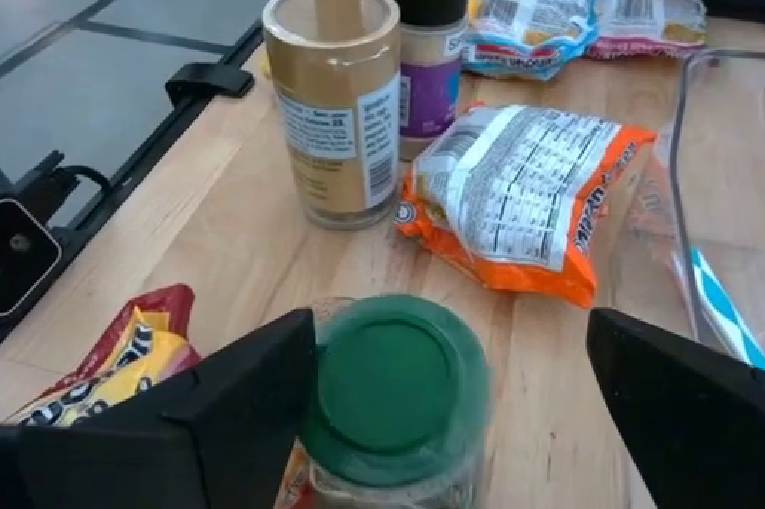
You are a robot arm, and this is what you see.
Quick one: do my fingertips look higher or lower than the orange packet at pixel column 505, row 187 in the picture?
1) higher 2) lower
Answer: 2) lower
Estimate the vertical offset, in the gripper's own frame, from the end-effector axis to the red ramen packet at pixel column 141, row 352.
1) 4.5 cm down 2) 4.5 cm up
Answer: 1) 4.5 cm down
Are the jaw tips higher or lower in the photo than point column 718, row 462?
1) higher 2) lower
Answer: 1) higher
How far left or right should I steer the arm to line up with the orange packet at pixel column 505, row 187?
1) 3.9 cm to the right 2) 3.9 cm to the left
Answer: 1) 3.9 cm to the right
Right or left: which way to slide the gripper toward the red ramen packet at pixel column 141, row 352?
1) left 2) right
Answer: 1) left
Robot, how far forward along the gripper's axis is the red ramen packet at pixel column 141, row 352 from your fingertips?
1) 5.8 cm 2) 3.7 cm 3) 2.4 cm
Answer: 1) 5.8 cm
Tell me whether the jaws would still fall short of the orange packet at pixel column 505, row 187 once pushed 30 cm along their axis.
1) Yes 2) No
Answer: 2) No
